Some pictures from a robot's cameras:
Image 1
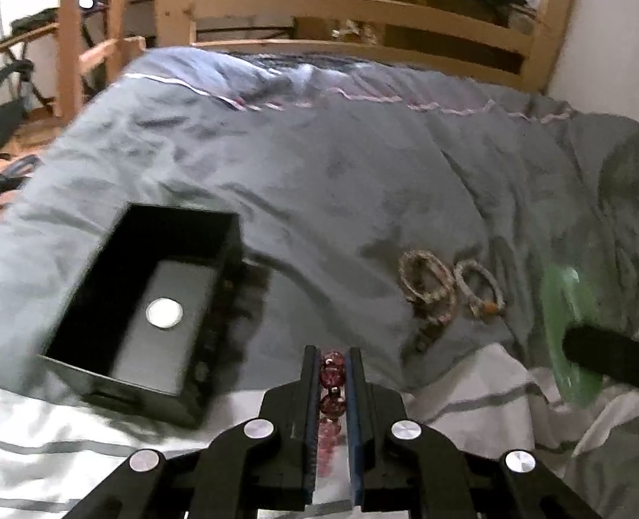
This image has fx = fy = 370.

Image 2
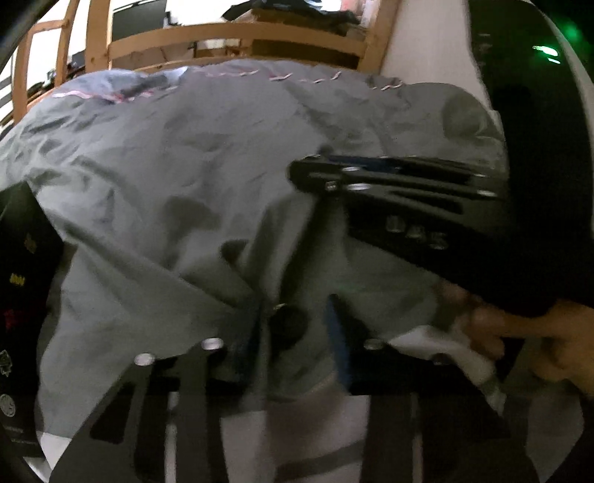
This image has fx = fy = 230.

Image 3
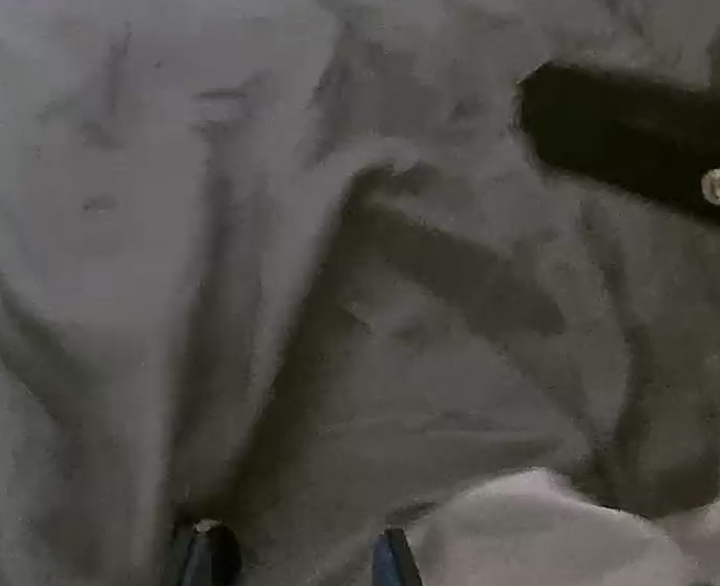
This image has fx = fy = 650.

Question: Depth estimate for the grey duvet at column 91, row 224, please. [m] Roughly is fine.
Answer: 0.22 m

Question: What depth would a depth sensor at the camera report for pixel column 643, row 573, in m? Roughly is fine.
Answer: 0.12 m

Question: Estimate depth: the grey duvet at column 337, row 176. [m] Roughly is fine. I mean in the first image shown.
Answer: 0.45 m

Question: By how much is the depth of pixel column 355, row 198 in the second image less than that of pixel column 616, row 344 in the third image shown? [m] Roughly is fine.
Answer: 0.16 m

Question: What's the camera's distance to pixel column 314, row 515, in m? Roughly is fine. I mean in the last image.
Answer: 0.16 m

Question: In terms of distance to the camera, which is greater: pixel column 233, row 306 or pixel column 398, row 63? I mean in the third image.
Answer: Pixel column 398, row 63

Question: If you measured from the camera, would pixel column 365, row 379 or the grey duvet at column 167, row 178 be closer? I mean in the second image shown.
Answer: Pixel column 365, row 379

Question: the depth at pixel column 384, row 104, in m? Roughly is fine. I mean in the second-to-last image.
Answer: 0.30 m

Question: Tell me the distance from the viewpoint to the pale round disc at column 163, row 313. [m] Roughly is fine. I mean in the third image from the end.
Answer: 0.31 m

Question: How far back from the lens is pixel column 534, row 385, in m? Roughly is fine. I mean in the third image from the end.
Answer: 0.24 m

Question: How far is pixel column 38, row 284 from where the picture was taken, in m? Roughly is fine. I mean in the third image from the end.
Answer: 0.27 m

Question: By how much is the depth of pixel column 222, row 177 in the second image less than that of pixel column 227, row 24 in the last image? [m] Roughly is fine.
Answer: 0.20 m

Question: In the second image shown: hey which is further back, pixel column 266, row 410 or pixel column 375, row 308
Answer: Pixel column 375, row 308

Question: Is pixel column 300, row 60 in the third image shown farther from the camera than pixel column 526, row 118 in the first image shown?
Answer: No

